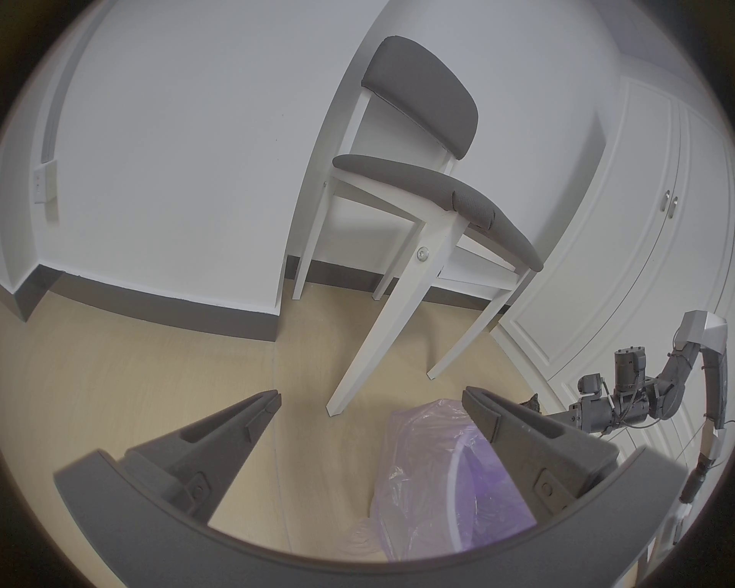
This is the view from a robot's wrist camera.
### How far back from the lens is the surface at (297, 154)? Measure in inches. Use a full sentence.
In this image, the depth of the surface at (297, 154) is roughly 9.8 inches.

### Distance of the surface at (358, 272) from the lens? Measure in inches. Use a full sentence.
The surface at (358, 272) is at a depth of 29.6 inches.

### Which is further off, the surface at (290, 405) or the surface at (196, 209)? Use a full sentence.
Ranking the surface at (290, 405) and the surface at (196, 209) by depth, the farther comes out as the surface at (290, 405).

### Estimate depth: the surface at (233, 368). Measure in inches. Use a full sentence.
The range from the camera to the surface at (233, 368) is 14.2 inches.

